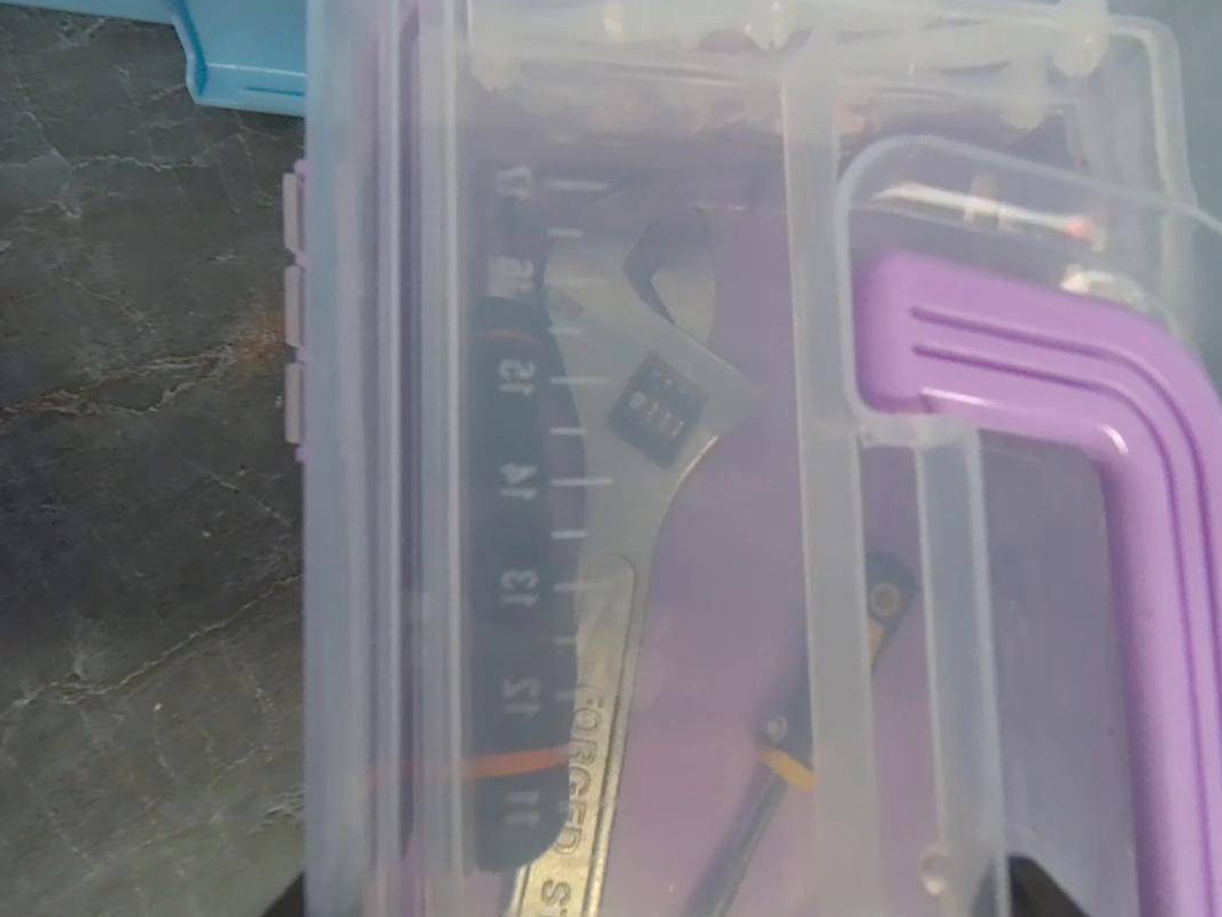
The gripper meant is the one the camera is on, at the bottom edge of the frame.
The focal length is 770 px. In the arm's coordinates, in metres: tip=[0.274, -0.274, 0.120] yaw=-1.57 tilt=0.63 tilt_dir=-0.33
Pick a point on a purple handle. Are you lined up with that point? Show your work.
Purple handle: pixel (1027, 359)
Spot straight below the gripper: (551, 736)
Offset right in the image ~ 0.039 m
Offset up in the image ~ 0.060 m
Image right, in the arm's axes = (cos(yaw), sin(yaw)) = (cos(-1.57), sin(-1.57)) = (0.001, -1.000)
Image up, in the arm's axes = (-sin(yaw), cos(yaw)) = (1.000, 0.001)
Move = offset right * image right + offset up * image up = 0.039 * (0.001, -1.000) + 0.060 * (1.000, 0.001) = (0.060, -0.039) m
New position = tip + move = (0.274, -0.274) + (0.060, -0.039) = (0.334, -0.313) m
Distance to move = sqrt(0.060**2 + (-0.039)**2) = 0.072 m
Lined up (within 0.02 m)? 0.072 >= 0.02, so no
